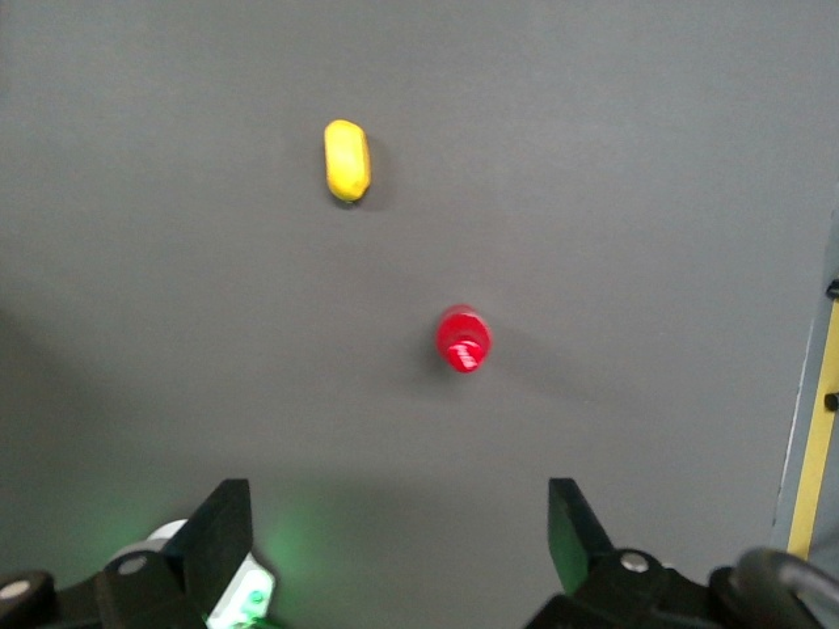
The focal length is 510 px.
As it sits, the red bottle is 7.0 in tall.
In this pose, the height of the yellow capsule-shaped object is 1.9 in.
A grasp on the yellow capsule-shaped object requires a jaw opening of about 1.7 in.
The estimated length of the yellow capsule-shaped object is 3.2 in.
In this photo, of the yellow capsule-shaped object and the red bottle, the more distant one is the yellow capsule-shaped object.
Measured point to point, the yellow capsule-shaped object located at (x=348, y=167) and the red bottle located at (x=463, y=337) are 9.1 in apart.
